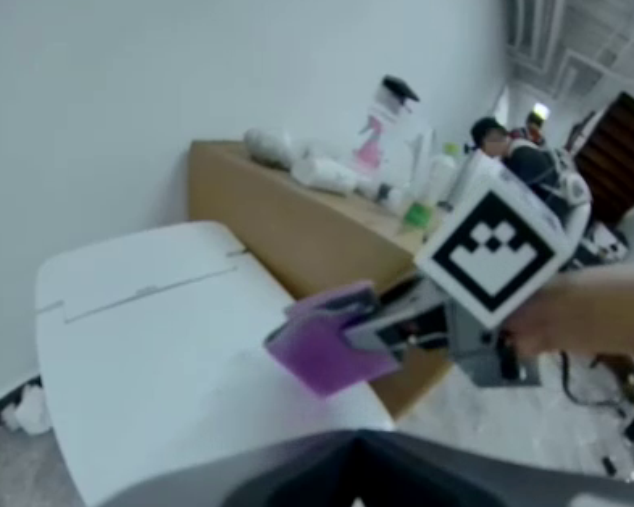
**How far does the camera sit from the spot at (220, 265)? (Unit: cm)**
45.6

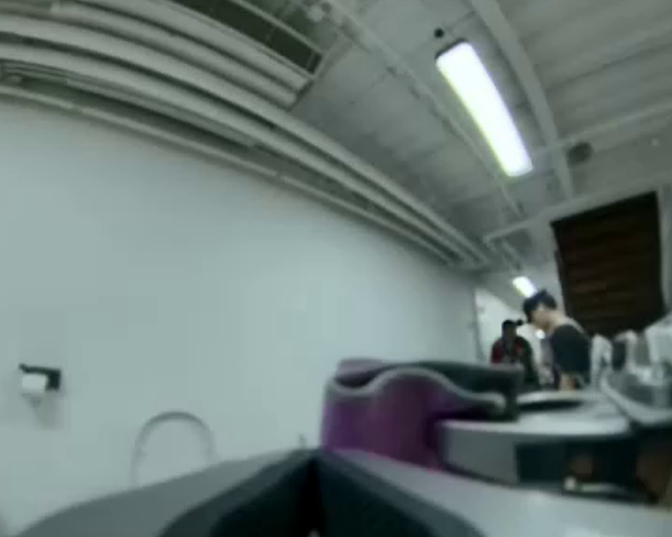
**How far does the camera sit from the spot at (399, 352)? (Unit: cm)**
243.6

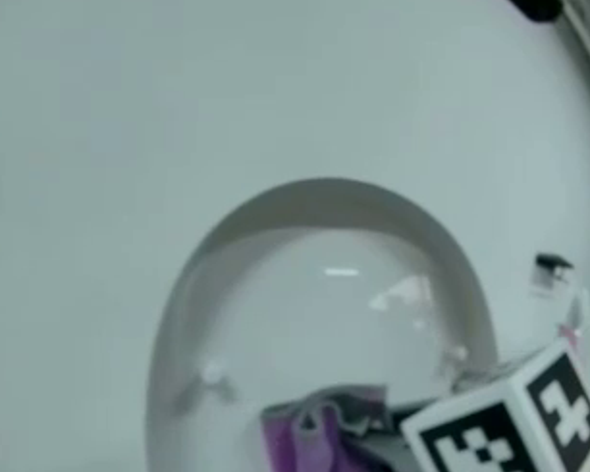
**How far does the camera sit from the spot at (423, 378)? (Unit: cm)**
25.9

